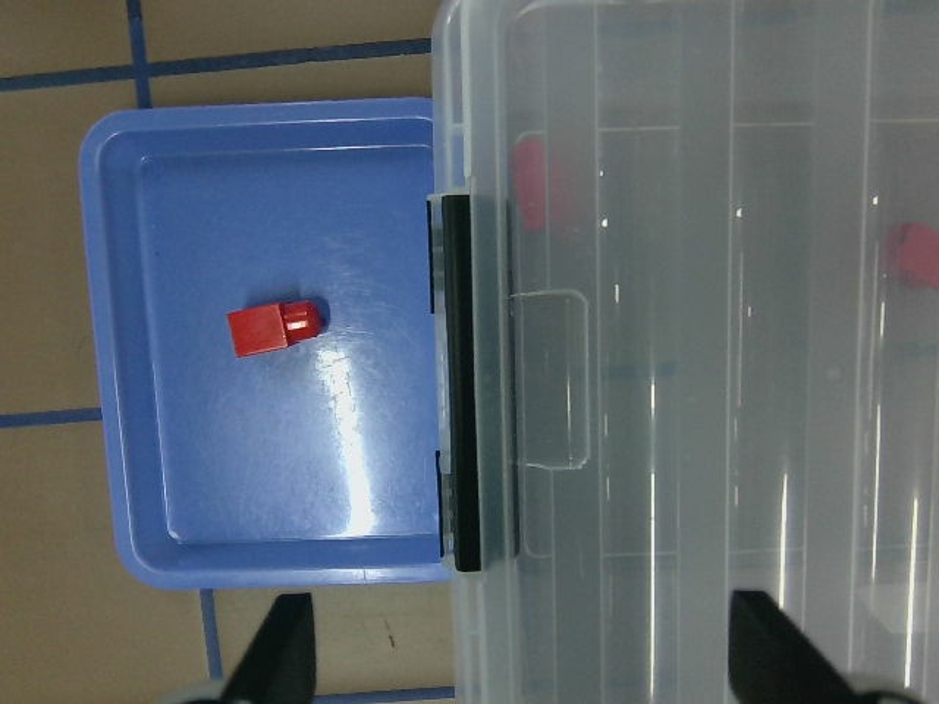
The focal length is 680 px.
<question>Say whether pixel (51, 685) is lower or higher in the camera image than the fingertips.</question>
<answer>Lower</answer>
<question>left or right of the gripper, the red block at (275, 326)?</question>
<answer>Left</answer>
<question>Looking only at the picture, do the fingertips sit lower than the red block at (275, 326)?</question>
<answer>Yes</answer>
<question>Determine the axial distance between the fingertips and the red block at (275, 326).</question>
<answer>30.3 cm</answer>
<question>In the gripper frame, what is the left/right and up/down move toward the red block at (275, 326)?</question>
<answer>Left: 14.6 cm, up: 4.5 cm</answer>
